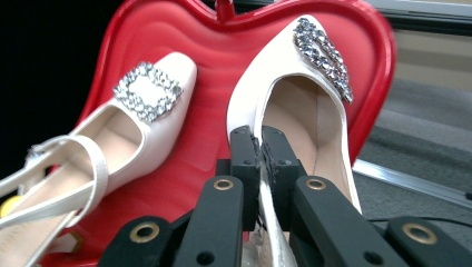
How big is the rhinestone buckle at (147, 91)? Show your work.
Actual size ~ 4.1 cm
Edges: (131, 110), (164, 72)
Size in the image = sqrt((164 - 131)**2 + (110 - 72)**2) = 50 px
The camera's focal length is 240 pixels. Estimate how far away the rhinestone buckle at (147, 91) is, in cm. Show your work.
Distance = focal length * actual size / size in the image = 240 * 4.1 / 50 = 19.7 cm
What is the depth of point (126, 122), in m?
0.226
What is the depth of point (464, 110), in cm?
151.3
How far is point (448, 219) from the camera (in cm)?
110.6
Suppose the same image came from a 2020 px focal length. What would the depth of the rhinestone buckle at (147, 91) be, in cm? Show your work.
Distance = focal length * actual size / size in the image = 2020 * 4.1 / 50 = 165.6 cm
